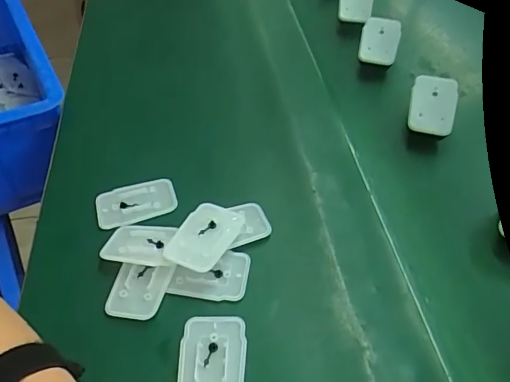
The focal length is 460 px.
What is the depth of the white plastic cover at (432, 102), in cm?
44.8
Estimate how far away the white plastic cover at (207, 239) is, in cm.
36.7
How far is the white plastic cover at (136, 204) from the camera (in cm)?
41.9
